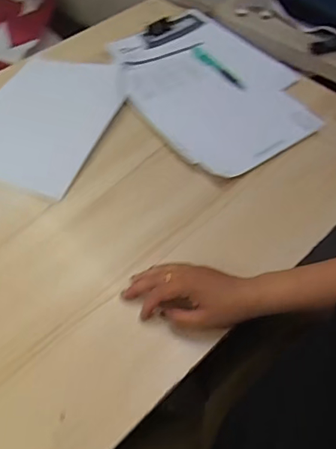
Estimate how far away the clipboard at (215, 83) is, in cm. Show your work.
Edge pixels: (164, 17), (251, 170)
Real size: about 29.6 cm
Apparent size = sqrt((251 - 164)^2 + (170 - 17)^2) = 176 px
Focal length: about 470 px
Depth = focal length * real size / apparent size = 470 * 29.6 / 176 = 79.0 cm
